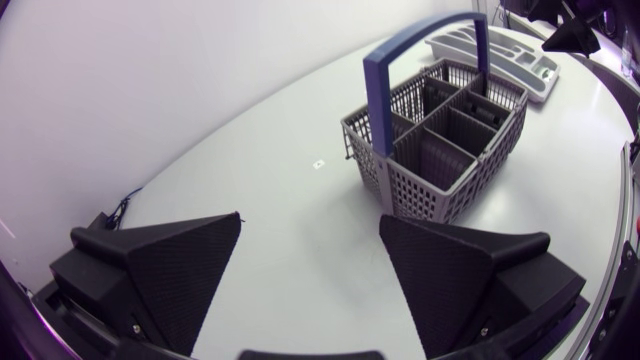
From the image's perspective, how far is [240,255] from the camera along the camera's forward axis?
31.4 cm

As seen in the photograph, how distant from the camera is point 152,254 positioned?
46mm

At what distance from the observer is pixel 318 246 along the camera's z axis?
286mm

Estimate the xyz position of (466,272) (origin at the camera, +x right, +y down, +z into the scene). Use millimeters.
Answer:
(40, 28, 43)

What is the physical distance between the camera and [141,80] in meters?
0.464

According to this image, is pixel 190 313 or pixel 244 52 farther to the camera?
pixel 244 52

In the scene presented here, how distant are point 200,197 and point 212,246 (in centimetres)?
42.2

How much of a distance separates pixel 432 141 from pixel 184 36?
0.616 meters

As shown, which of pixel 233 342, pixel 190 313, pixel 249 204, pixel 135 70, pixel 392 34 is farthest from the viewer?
pixel 392 34

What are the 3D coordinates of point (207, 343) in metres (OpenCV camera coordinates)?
(-0.146, 0.255, 0.220)

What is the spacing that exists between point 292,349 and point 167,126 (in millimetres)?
639

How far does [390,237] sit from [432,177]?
0.585 feet

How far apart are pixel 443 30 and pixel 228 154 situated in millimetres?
868

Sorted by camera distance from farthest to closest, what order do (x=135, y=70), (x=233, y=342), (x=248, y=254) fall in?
(x=135, y=70) > (x=248, y=254) > (x=233, y=342)

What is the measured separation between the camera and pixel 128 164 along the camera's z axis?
0.550 meters

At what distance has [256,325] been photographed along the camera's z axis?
0.751ft

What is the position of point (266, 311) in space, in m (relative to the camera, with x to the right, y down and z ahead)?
(-0.056, 0.189, 0.240)

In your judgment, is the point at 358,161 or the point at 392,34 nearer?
the point at 358,161

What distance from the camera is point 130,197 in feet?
1.935

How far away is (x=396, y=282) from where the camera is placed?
21.8 centimetres

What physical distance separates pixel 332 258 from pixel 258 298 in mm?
114

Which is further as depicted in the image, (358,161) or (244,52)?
(244,52)

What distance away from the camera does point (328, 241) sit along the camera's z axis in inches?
11.26
